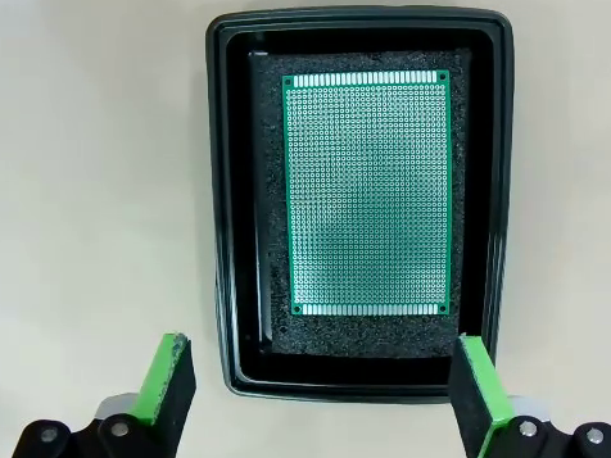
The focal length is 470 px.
Operator: Point to a PCB.
Robot: (367,193)
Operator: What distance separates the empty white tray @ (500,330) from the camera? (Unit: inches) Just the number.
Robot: no empty white tray in this image
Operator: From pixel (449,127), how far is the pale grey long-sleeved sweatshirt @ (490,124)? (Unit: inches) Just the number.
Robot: no pale grey long-sleeved sweatshirt in view
Operator: At which pixel can you see the black tray, and how far away, in inches?
Robot: (232,203), 8.5 inches
